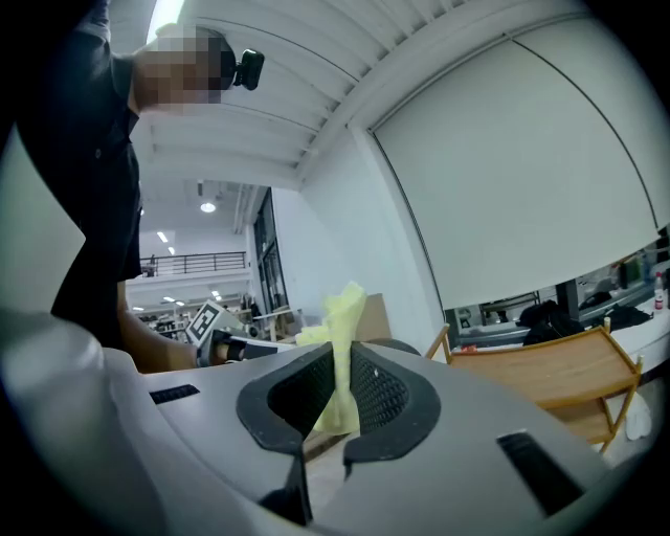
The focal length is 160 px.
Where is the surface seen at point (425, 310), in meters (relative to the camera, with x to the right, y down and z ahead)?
(0.547, 0.291, 0.948)

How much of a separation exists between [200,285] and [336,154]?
688.5cm

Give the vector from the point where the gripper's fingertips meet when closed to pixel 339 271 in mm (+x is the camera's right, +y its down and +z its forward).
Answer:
(-17, 5, 1528)

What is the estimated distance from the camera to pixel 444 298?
1035 millimetres

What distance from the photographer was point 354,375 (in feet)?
0.31

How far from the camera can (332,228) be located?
5.488ft

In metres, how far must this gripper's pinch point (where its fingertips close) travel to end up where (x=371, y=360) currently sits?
0.04

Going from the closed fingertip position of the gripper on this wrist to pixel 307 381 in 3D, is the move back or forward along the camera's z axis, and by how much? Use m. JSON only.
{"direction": "back", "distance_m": 0.033}

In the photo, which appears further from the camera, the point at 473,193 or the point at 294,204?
the point at 294,204

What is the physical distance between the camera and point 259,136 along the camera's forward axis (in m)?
1.37

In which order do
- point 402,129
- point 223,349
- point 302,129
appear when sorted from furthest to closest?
point 302,129 > point 402,129 > point 223,349

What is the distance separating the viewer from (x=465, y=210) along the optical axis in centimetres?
87.4

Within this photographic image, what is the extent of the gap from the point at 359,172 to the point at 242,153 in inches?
58.57

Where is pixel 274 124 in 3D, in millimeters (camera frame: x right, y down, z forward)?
(-726, -1536, 1289)

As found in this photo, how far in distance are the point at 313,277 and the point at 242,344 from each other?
75.36 inches

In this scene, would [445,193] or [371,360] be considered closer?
[371,360]

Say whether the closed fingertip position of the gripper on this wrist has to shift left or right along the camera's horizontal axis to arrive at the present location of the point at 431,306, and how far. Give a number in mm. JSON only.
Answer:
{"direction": "right", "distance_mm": 620}

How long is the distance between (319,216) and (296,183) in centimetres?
70.2

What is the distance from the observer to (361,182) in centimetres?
130.3

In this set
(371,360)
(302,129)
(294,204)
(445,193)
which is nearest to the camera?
(371,360)

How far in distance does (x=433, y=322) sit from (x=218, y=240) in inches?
292.47

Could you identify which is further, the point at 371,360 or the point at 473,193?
the point at 473,193

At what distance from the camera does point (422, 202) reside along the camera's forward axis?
1.10 meters

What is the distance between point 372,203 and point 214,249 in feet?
22.23

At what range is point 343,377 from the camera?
9.5cm

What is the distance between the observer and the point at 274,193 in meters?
3.07

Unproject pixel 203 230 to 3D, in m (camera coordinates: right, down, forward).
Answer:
(-5.591, -1.426, 5.114)
